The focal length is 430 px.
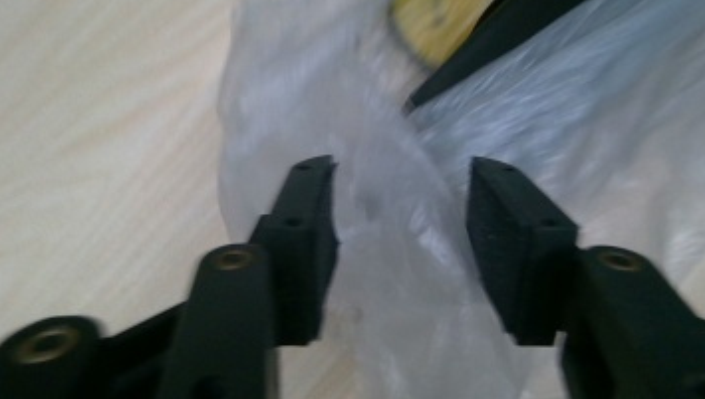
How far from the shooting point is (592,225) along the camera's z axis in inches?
7.28

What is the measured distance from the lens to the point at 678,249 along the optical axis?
0.183 metres

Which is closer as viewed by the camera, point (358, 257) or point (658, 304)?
point (658, 304)

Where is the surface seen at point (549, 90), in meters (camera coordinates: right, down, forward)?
(0.090, -0.050, 0.192)

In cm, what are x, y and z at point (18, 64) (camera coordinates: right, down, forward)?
(-15.3, -6.2, 20.3)

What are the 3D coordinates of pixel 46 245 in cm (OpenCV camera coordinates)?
(-12.9, 1.9, 18.8)

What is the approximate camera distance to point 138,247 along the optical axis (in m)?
0.187

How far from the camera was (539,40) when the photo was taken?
196mm

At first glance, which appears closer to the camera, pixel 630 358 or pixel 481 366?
pixel 630 358

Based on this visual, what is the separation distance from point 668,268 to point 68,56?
0.287 meters

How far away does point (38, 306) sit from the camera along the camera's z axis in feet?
0.601

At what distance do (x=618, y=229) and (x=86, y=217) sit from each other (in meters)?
0.232

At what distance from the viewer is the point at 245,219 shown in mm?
187

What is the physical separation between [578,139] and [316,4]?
0.137m

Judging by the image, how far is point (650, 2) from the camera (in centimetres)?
19.6

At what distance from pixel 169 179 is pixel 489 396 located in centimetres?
16.2

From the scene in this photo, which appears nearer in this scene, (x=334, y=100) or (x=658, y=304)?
(x=658, y=304)

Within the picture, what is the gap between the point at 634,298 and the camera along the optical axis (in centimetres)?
6.2

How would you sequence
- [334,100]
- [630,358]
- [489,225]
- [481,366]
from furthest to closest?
[334,100], [481,366], [489,225], [630,358]

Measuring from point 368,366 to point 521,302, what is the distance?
0.108 metres

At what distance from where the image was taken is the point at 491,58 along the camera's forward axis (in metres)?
0.192

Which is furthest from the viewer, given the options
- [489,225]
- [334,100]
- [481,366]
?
[334,100]

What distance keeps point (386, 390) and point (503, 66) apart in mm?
151
